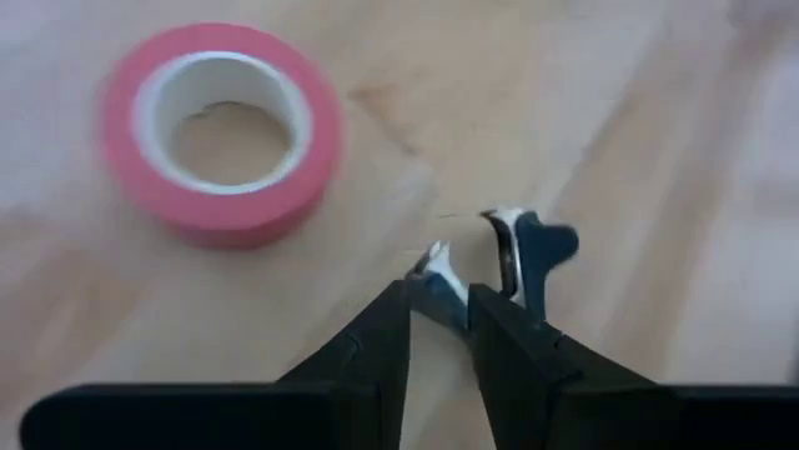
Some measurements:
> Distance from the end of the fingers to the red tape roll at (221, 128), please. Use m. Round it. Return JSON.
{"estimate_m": 0.09}
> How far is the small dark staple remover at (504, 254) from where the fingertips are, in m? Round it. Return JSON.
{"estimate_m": 0.04}
